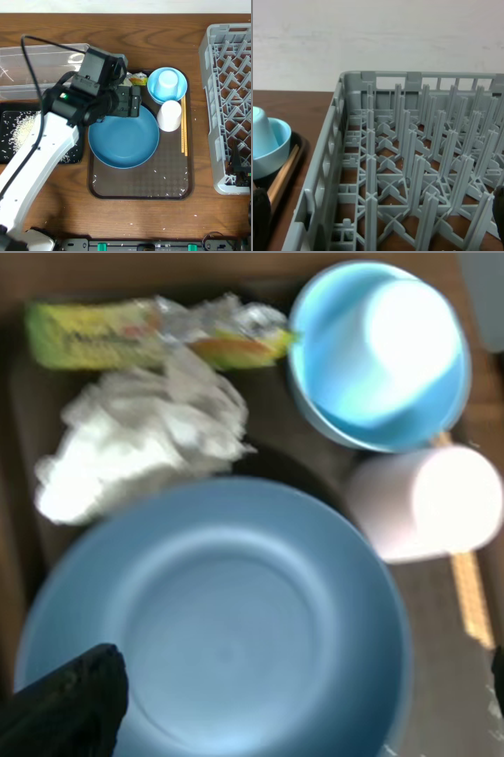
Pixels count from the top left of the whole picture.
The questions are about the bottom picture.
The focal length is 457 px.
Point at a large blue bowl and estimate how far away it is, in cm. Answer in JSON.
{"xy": [216, 631], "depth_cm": 28.1}
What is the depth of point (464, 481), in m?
0.24
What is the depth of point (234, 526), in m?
0.27
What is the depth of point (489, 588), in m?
0.34
